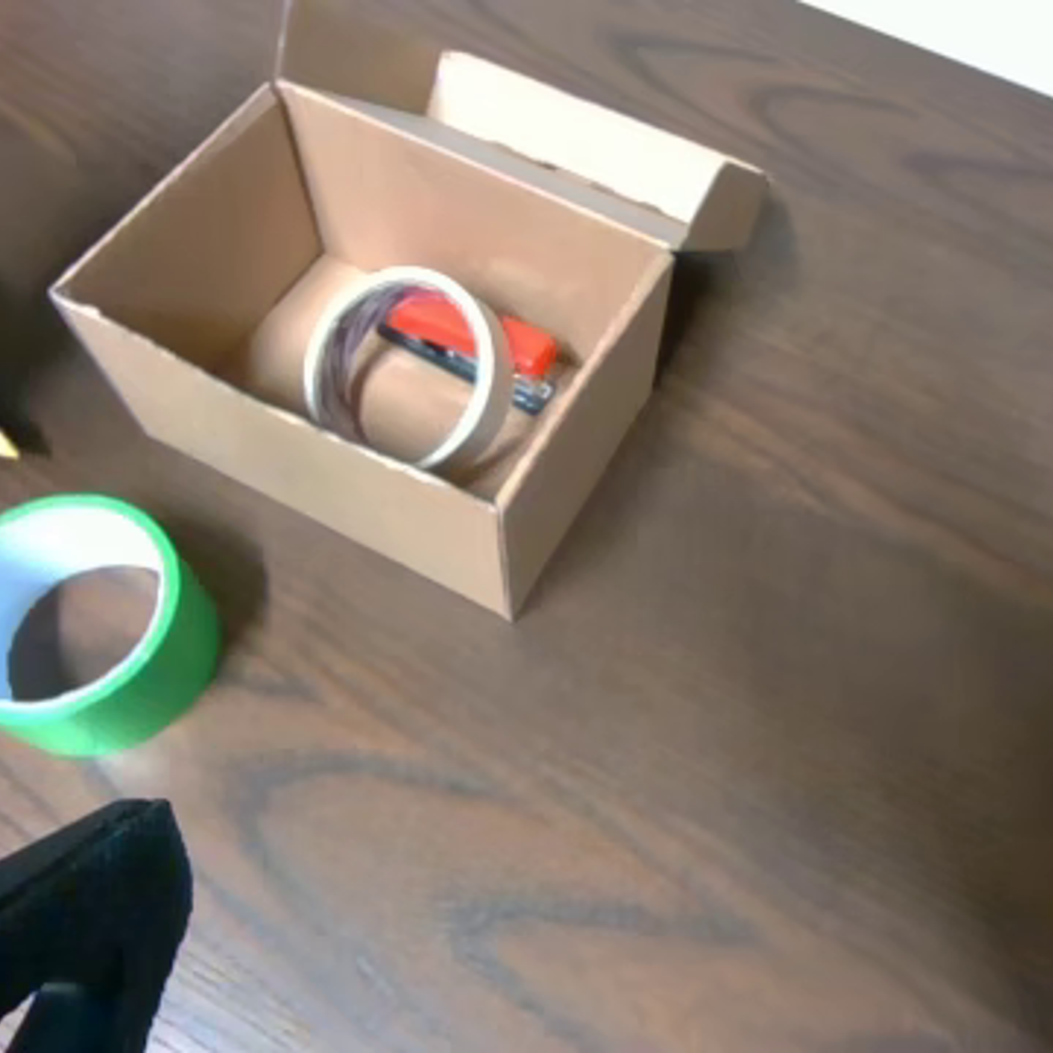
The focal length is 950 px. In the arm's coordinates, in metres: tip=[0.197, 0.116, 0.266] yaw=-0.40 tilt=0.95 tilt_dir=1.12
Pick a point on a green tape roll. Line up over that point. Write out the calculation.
Green tape roll: pixel (68, 536)
Going straight down, the gripper lands at: (582, 1007)
Gap right in the image ≈ -0.207 m
Gap up in the image ≈ 0.161 m
Image right, in the arm's axes = (cos(yaw), sin(yaw)) = (cos(-0.40), sin(-0.40)) = (0.921, -0.389)
Image up, in the arm's axes = (-sin(yaw), cos(yaw)) = (0.389, 0.921)
Move = gap right * image right + gap up * image up = -0.207 * (0.921, -0.389) + 0.161 * (0.389, 0.921) = (-0.128, 0.229) m
Target = tip + move = (0.197, 0.116) + (-0.128, 0.229) = (0.069, 0.345) m
Distance to move = sqrt((-0.128)^2 + 0.229^2) = 0.262 m
Lined up already (within 0.02 m)? 0.262 >= 0.02, so no
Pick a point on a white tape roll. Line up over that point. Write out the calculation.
White tape roll: pixel (484, 413)
Going straight down, the gripper lands at: (582, 1007)
Gap right in the image ≈ -0.048 m
Gap up in the image ≈ 0.215 m
Image right, in the arm's axes = (cos(yaw), sin(yaw)) = (cos(-0.40), sin(-0.40)) = (0.921, -0.389)
Image up, in the arm's axes = (-sin(yaw), cos(yaw)) = (0.389, 0.921)
Move = gap right * image right + gap up * image up = -0.048 * (0.921, -0.389) + 0.215 * (0.389, 0.921) = (0.039, 0.217) m
Target = tip + move = (0.197, 0.116) + (0.039, 0.217) = (0.236, 0.333) m
Distance to move = sqrt(0.039^2 + 0.217^2) = 0.220 m
Lined up already (within 0.02 m)? 0.220 >= 0.02, so no
